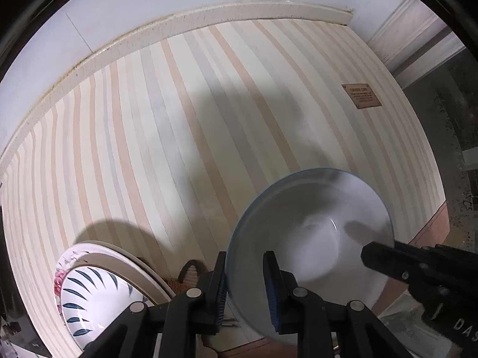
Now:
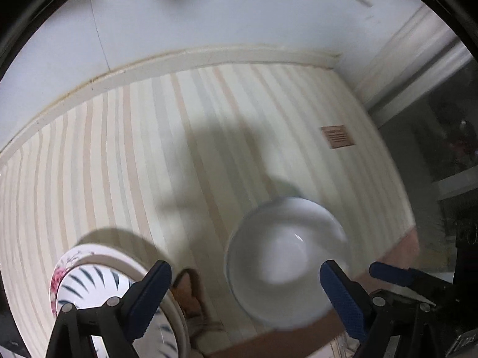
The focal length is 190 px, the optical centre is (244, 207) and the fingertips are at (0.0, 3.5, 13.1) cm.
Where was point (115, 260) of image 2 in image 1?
[110, 259]
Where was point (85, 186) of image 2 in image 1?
[78, 178]
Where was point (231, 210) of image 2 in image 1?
[242, 189]
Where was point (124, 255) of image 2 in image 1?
[117, 254]
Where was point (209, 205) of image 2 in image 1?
[214, 185]
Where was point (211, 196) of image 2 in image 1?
[217, 174]
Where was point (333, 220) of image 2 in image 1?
[373, 193]
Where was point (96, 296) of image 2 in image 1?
[99, 298]
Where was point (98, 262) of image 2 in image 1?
[93, 263]
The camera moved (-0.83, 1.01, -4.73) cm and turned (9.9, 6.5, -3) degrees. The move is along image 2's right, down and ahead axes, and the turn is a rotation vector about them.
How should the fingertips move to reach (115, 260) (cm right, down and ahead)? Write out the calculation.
In image 1: (110, 259)
Lens distortion: too large to triangulate
Depth by eye ≈ 16.8 cm
Right of the camera ≈ -14.3 cm
Down from the camera ≈ 5.8 cm
From the fingertips = (right, down, depth) - fingertips = (-14.3, 5.8, 16.8) - (0.0, 3.5, 13.1) = (-14.3, 2.3, 3.7) cm
Between the fingers? no
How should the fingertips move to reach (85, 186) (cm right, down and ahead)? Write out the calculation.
In image 1: (78, 178)
Lens distortion: too large to triangulate
Depth by eye ≈ 20.9 cm
Right of the camera ≈ -23.9 cm
Down from the camera ≈ -3.2 cm
From the fingertips = (right, down, depth) - fingertips = (-23.9, -3.2, 20.9) - (0.0, 3.5, 13.1) = (-23.9, -6.7, 7.8) cm
Between the fingers? no
